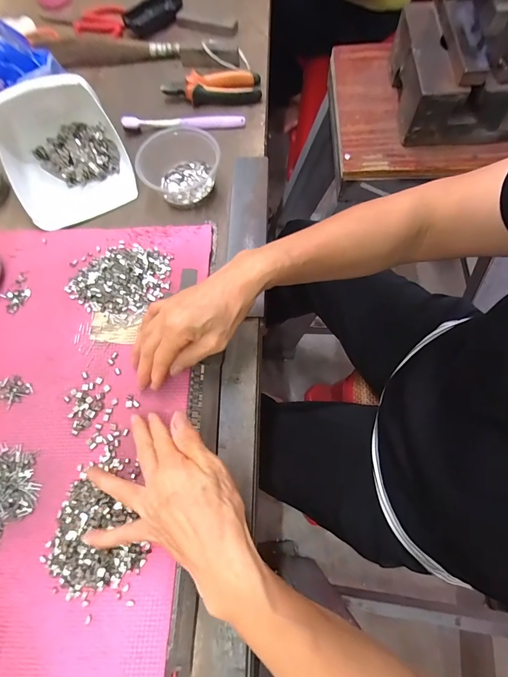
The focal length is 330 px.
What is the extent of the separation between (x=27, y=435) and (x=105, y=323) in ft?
0.467

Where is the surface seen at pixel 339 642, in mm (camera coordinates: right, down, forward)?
(62, 218, 238)

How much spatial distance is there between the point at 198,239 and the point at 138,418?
232 millimetres

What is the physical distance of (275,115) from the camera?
149.4 cm

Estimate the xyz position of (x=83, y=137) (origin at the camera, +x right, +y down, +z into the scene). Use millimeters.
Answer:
(-248, -292, 482)

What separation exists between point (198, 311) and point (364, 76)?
1.897 feet

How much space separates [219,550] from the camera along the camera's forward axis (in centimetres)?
23.6

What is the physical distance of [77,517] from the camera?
0.312m

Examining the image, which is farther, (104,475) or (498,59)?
(498,59)

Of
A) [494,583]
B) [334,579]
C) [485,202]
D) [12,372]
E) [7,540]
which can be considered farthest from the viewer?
[334,579]

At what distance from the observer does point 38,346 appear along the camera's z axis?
388mm

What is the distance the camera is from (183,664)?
0.914 feet

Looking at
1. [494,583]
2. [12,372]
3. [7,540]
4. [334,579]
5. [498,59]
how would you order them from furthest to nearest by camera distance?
1. [334,579]
2. [498,59]
3. [12,372]
4. [7,540]
5. [494,583]

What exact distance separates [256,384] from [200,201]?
26.2cm

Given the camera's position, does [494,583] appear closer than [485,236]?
Yes

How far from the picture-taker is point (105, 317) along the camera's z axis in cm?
39.3

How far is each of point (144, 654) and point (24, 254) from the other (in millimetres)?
457

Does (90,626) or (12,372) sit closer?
(90,626)

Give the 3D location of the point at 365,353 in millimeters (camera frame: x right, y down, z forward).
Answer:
(192, 25, 571)

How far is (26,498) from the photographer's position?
1.079 feet

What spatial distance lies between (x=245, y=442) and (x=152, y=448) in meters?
0.095

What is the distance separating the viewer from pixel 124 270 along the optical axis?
1.318 feet

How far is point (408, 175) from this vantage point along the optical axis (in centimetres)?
50.8
